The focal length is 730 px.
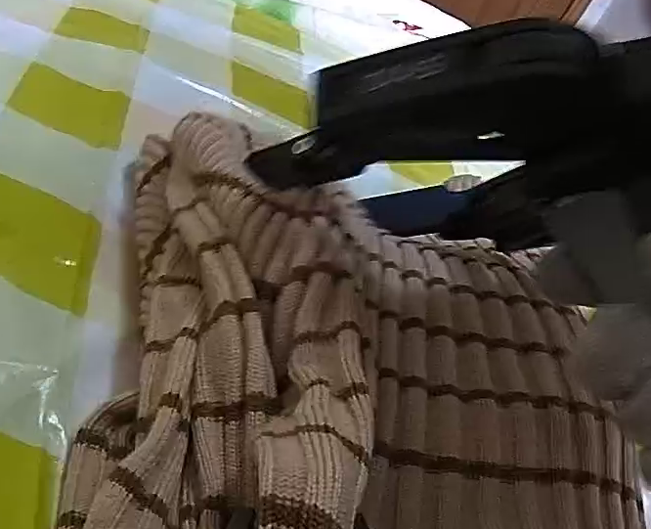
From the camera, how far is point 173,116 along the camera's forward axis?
0.360 metres

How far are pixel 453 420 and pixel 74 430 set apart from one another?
0.338 feet

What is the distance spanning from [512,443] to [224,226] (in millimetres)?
109

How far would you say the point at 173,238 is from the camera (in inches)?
9.02

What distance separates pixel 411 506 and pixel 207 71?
0.324 m

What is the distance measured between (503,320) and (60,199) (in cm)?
16.2

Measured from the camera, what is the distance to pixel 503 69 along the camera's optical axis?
0.612ft

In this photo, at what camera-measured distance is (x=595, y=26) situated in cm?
300.4

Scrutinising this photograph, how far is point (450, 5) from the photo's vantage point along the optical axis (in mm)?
2891

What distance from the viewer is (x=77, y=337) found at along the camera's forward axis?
0.200 meters

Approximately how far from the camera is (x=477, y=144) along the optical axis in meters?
0.214

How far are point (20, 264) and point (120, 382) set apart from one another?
5.3cm

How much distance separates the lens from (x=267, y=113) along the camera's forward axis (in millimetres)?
425

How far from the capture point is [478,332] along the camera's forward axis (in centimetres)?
22.8

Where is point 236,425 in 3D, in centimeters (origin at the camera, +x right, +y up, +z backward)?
(-2.0, -3.7, -16.3)

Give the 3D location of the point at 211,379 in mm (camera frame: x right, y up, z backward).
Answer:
(-27, -28, -173)

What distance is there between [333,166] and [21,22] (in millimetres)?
246

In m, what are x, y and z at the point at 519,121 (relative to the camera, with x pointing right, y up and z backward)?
(0.055, 0.042, -0.201)
